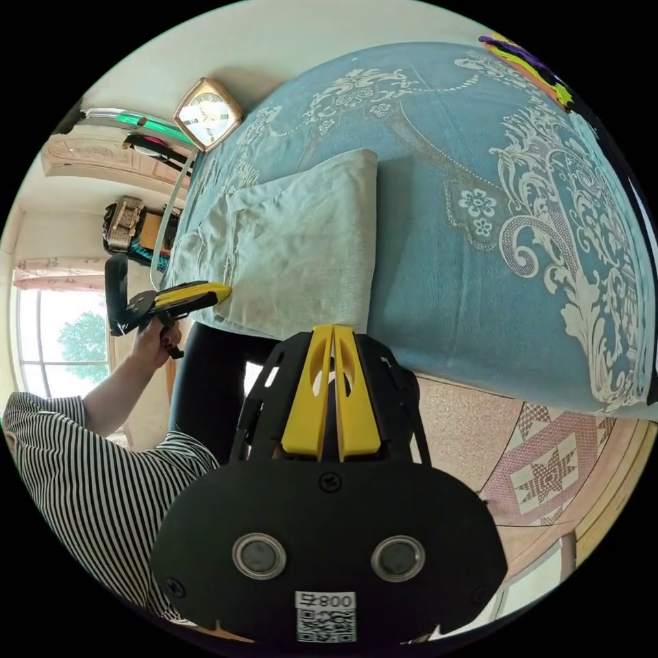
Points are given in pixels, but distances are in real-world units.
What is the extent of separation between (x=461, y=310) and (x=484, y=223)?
0.309 ft

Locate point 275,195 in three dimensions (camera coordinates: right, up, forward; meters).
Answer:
(-0.094, 0.234, 0.267)

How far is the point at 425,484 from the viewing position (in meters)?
0.042

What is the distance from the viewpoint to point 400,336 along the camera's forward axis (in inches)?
6.95

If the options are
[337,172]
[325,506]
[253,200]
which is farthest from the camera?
[253,200]

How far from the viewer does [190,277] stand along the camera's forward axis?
47.4 centimetres

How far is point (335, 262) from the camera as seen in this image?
0.199 metres

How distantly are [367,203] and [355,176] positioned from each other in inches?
1.80

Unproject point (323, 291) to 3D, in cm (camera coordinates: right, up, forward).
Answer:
(-0.9, 4.6, 20.6)

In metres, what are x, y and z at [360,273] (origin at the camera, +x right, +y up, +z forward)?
(0.028, 0.061, 0.185)

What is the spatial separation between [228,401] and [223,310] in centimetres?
19.3

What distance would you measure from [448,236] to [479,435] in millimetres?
794

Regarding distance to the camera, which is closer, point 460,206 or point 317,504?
point 317,504

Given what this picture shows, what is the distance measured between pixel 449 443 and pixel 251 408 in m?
0.867

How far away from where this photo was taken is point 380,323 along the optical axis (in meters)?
0.186

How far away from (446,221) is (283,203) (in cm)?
23.6

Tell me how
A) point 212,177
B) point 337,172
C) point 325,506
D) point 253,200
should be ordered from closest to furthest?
1. point 325,506
2. point 337,172
3. point 253,200
4. point 212,177

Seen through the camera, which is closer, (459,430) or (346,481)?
(346,481)

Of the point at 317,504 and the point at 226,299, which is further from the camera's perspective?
the point at 226,299

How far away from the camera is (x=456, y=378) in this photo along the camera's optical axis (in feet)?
0.522

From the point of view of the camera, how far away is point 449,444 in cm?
62.8

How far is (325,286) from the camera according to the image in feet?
0.672

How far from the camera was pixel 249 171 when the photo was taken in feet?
1.224
